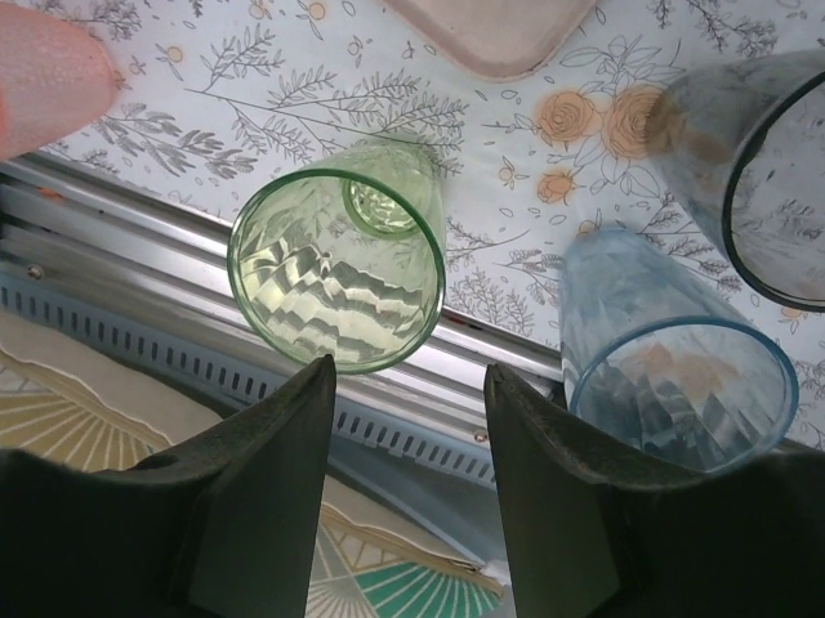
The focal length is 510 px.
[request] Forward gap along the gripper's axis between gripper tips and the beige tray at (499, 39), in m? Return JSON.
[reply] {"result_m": 0.196}
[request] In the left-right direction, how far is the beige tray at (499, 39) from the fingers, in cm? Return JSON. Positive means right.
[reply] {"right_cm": 4.5}
